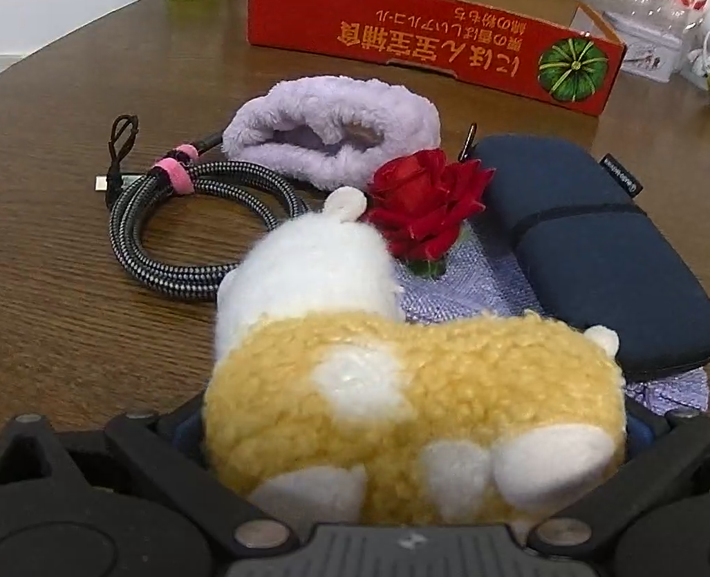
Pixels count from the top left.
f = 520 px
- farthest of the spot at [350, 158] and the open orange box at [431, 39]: the open orange box at [431, 39]
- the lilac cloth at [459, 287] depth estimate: 205 mm
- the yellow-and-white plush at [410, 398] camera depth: 93 mm
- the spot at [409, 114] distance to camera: 225 mm
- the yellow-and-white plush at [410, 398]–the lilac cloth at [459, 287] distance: 118 mm
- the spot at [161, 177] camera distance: 220 mm
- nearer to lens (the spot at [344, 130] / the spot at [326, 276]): the spot at [326, 276]
